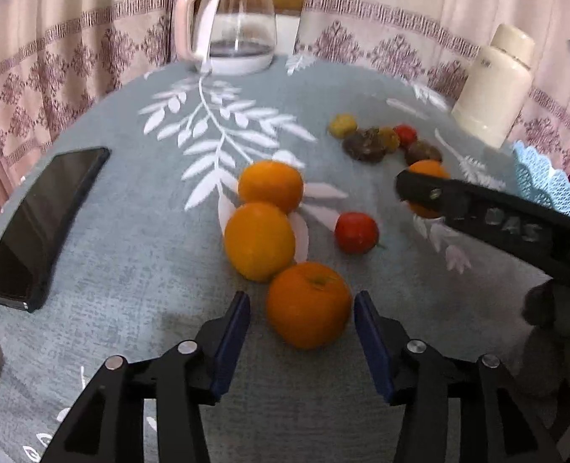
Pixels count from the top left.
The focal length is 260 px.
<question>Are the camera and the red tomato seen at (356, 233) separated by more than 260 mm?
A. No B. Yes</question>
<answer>A</answer>
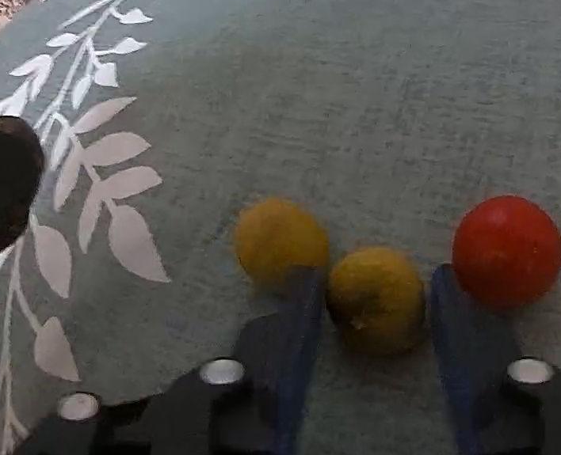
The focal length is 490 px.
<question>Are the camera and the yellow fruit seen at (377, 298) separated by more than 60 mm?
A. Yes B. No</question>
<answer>A</answer>
